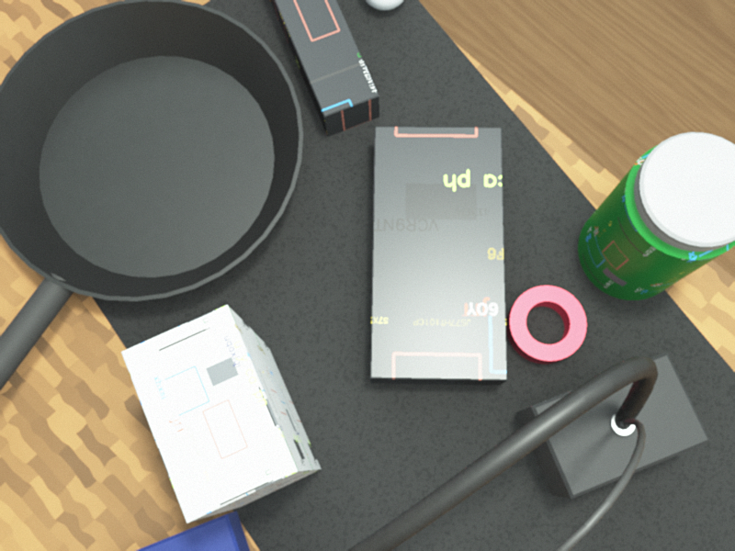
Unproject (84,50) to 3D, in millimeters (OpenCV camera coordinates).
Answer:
(-224, -178, 618)

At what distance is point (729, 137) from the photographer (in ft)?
4.86

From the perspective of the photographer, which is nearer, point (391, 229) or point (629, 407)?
point (629, 407)

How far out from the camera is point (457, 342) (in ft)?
1.79

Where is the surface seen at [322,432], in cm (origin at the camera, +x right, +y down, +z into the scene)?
(-3.2, 11.5, 56.8)

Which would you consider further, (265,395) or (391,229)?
(391,229)

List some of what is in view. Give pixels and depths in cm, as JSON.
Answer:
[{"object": "pan", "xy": [140, 156], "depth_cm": 61.8}]

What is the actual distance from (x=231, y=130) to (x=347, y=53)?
0.11 m

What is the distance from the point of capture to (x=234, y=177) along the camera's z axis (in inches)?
24.09

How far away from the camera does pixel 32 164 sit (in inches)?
24.10

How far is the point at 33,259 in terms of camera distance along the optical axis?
1.841 ft

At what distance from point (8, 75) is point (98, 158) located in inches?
3.44

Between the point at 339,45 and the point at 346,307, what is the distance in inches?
7.89

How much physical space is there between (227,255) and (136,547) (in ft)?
0.71

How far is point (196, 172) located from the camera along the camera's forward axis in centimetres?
61.4

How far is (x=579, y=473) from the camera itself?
1.627ft

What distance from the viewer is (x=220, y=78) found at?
63.2 cm

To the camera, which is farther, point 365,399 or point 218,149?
point 218,149
